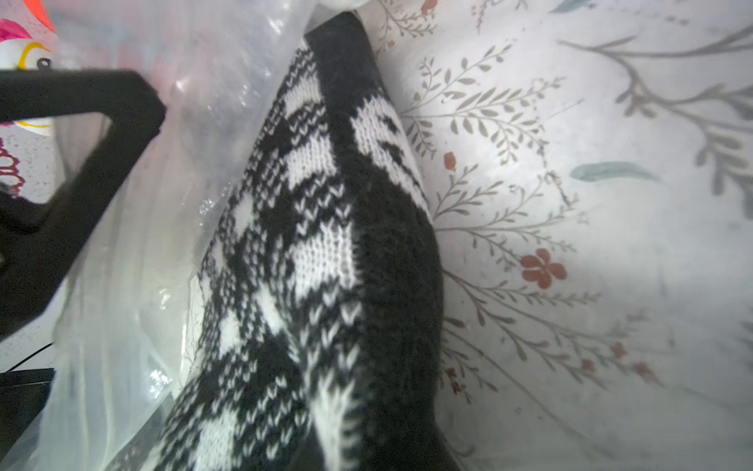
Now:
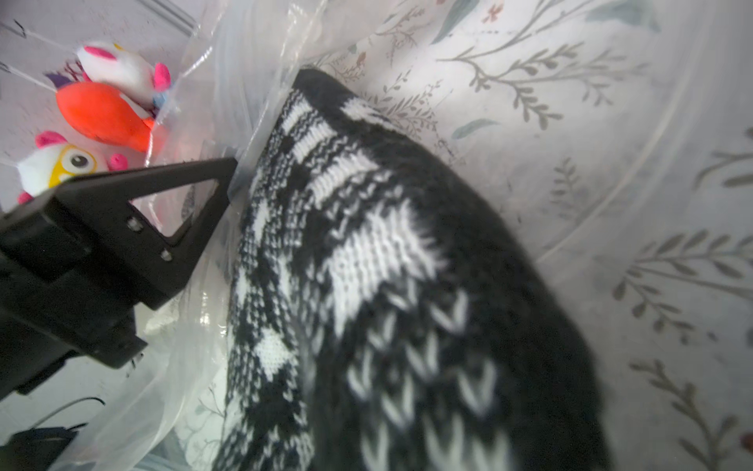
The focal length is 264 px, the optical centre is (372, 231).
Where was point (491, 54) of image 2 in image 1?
[668, 59]
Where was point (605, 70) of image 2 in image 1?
out of view
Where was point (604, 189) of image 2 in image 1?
out of view
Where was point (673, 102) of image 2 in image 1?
out of view
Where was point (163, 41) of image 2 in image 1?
out of view
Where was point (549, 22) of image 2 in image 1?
out of view
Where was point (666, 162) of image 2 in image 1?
out of view
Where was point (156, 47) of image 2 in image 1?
out of view
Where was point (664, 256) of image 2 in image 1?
out of view
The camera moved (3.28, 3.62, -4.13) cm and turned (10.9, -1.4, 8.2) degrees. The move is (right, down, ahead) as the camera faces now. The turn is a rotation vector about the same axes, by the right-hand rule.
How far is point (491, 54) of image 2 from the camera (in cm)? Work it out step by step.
In image 1: (668, 59)
Lens distortion: small, but non-square pixels can throw off triangulation
Estimated depth ≈ 13.9 cm
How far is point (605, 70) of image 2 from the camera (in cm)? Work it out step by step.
In image 1: out of view, so can't triangulate
Estimated depth ≈ 10.2 cm
